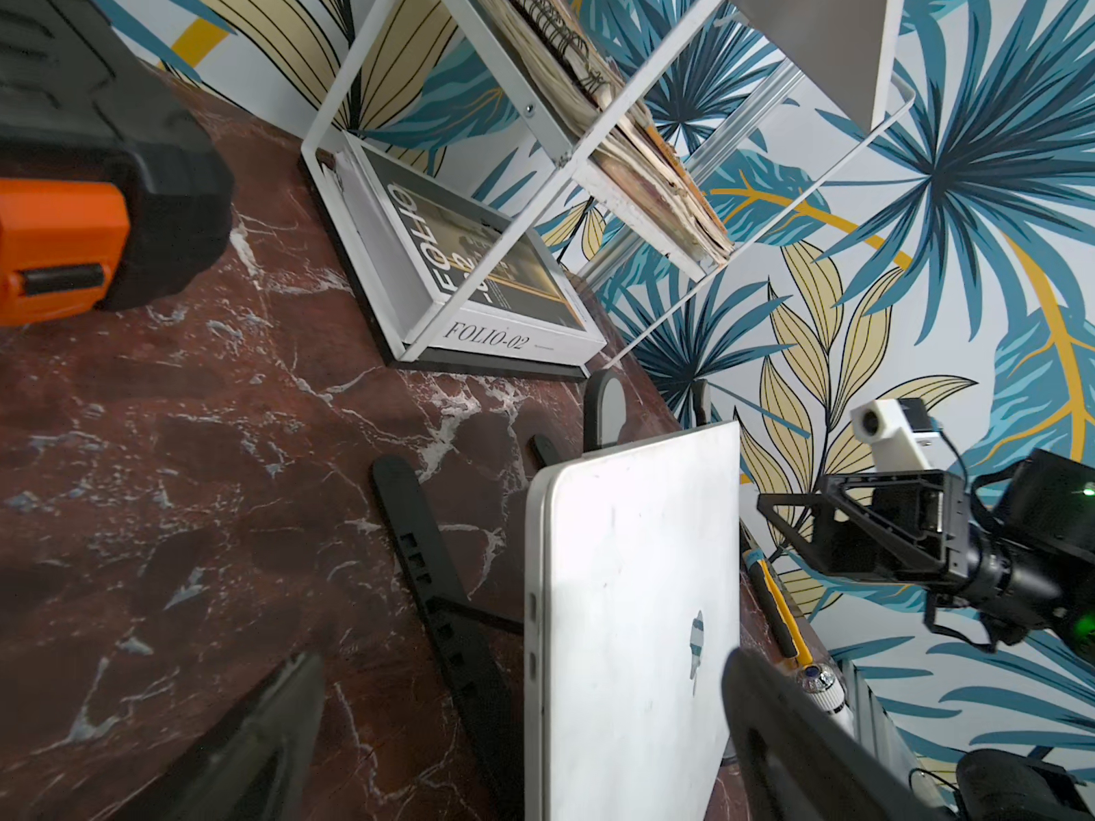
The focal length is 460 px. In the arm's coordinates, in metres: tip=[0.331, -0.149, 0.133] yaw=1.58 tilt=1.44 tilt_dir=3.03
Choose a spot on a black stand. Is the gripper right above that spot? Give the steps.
Black stand: pixel (432, 589)
Where the gripper would land: (268, 808)
Error right in the picture: about 0.044 m
Error up in the picture: about 0.090 m
Picture right, in the arm's axes = (cos(yaw), sin(yaw)) = (cos(1.58), sin(1.58)) = (-0.009, 1.000)
Picture up, in the arm's axes = (-sin(yaw), cos(yaw)) = (-1.000, -0.009)
Move = error right * picture right + error up * picture up = 0.044 * (-0.009, 1.000) + 0.090 * (-1.000, -0.009) = (-0.090, 0.043) m
New position = tip + move = (0.331, -0.149) + (-0.090, 0.043) = (0.241, -0.106) m
Distance to move = sqrt((-0.090)^2 + 0.043^2) = 0.100 m
Lined up (within 0.02 m)? 0.100 >= 0.02, so no
